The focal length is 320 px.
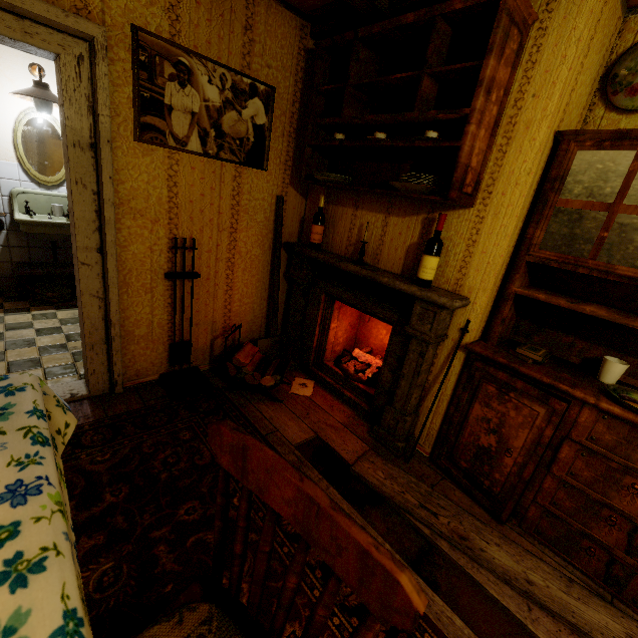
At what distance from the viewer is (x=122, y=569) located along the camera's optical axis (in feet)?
4.61

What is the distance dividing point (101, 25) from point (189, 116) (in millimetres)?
571

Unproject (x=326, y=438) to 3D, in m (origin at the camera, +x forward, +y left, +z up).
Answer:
(2.41, -0.06, -0.90)

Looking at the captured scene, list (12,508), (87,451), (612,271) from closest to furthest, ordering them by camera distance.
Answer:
(12,508)
(612,271)
(87,451)

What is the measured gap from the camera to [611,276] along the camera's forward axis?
5.36 feet

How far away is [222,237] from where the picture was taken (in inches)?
104

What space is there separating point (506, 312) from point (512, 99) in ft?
3.93

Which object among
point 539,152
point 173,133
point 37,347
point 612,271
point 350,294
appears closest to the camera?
point 612,271

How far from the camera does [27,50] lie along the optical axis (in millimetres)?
1702

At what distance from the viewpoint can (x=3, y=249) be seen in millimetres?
3733

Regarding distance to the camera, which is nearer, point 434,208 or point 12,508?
point 12,508

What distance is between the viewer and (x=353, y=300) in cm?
270

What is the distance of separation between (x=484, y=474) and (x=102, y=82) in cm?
323

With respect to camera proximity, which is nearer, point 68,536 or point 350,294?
point 68,536

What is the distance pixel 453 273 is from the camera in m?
2.11

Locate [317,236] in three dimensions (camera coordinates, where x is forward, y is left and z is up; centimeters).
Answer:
(282, 1, 73)

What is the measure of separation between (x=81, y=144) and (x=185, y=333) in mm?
1448

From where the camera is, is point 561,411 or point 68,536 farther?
point 561,411

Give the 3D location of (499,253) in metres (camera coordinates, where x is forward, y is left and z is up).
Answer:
(1.90, -1.07, 0.39)

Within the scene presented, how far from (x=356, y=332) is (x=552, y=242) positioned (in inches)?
77.7

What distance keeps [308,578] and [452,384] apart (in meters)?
1.42

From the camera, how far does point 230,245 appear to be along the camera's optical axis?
8.89 feet

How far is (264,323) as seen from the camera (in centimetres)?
327
